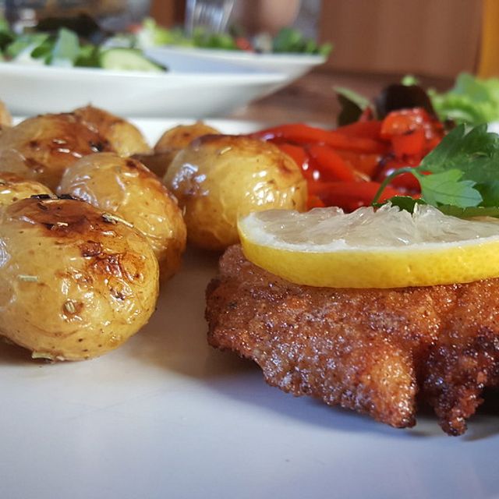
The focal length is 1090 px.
Question: Estimate the depth separation of the roasted potato located at (231, 185) relative to the lemon slice located at (400, 245). Write numbers in words.
Answer: Fifty-four millimetres.

Question: What's the camera depth reading for the breaded cutlet? Write numbers in words.
Answer: Two hundred eight millimetres.

Question: Between the parsley sprig and the point at (379, 412), which is further from where the shot was taken?
Answer: The parsley sprig.

